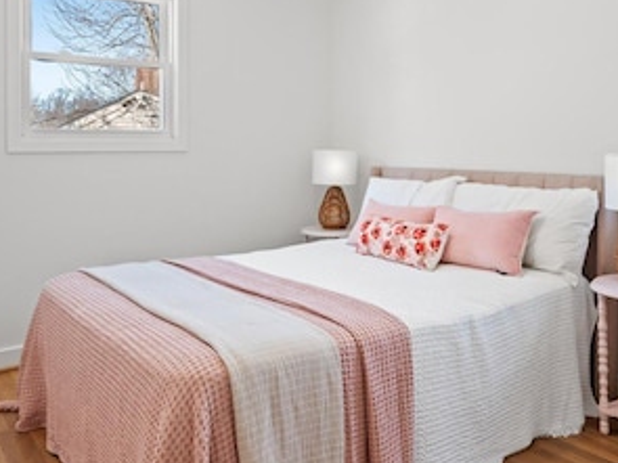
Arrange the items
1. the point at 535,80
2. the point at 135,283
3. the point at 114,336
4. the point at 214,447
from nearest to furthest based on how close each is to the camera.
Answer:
1. the point at 214,447
2. the point at 114,336
3. the point at 135,283
4. the point at 535,80

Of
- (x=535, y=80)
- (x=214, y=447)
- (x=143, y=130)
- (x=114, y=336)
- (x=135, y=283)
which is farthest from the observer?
(x=143, y=130)

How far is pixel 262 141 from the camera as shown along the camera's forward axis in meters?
4.66

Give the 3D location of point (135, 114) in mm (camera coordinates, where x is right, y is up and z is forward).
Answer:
(-1155, 793, 4197)

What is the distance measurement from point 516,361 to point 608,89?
58.4 inches

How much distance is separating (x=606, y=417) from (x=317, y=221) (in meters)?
2.66

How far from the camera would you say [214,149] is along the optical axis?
4.44 m

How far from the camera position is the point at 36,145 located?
378 centimetres

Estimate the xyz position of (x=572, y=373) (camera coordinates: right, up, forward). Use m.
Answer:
(1.20, -0.63, 2.91)

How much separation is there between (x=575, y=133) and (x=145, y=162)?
264 centimetres

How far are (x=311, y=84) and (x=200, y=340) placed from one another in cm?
317

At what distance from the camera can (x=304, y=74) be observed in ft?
15.8

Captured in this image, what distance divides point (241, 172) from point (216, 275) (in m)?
1.74

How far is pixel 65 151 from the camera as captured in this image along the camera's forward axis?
3873 mm

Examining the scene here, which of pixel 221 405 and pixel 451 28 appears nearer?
pixel 221 405

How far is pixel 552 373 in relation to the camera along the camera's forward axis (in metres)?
2.84

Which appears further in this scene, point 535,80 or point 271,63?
point 271,63

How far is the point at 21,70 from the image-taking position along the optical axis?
3704 millimetres

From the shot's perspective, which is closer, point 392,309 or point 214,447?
point 214,447

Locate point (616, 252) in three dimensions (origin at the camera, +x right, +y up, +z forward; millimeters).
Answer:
(1393, -88, 2821)

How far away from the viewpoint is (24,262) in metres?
3.81

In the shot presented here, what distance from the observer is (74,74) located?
396 cm

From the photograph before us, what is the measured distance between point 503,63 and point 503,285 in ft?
4.86
